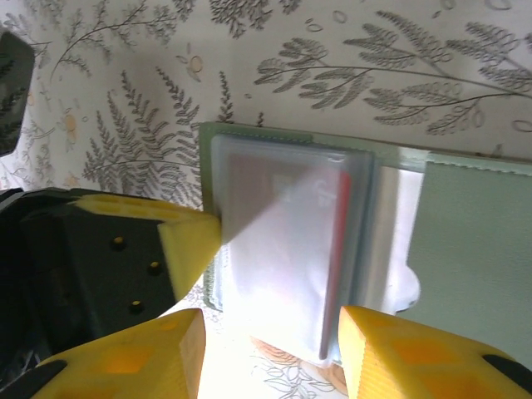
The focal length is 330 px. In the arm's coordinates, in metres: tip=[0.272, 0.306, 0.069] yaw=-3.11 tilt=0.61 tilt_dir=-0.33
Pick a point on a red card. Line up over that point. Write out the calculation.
Red card: pixel (335, 241)
Where the gripper would land: (330, 267)
Offset right in the picture: about 0.002 m
Offset up in the picture: about 0.011 m
Picture right, in the arm's axes = (cos(yaw), sin(yaw)) = (cos(-3.11), sin(-3.11)) = (-1.000, -0.032)
Picture up, in the arm's axes = (-sin(yaw), cos(yaw)) = (0.032, -1.000)
Move = offset right * picture right + offset up * picture up = 0.002 * (-1.000, -0.032) + 0.011 * (0.032, -1.000) = (-0.002, -0.011) m
Goal = tip + move = (0.272, 0.306) + (-0.002, -0.011) = (0.270, 0.295) m
Length of the move = sqrt((-0.002)^2 + (-0.011)^2) = 0.011 m
Lined up before the move (within 0.02 m)? 0.011 < 0.02, so yes
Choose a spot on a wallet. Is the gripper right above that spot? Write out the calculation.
Wallet: pixel (474, 241)
Where the gripper would land: (330, 267)
Offset right in the picture: about 0.048 m
Offset up in the picture: about 0.018 m
Picture right, in the arm's axes = (cos(yaw), sin(yaw)) = (cos(-3.11), sin(-3.11)) = (-1.000, -0.032)
Picture up, in the arm's axes = (-sin(yaw), cos(yaw)) = (0.032, -1.000)
Move = offset right * picture right + offset up * picture up = 0.048 * (-1.000, -0.032) + 0.018 * (0.032, -1.000) = (-0.047, -0.020) m
Goal = tip + move = (0.272, 0.306) + (-0.047, -0.020) = (0.225, 0.286) m
Length of the move = sqrt((-0.047)^2 + (-0.020)^2) = 0.051 m
Lined up (within 0.02 m)? 0.051 >= 0.02, so no
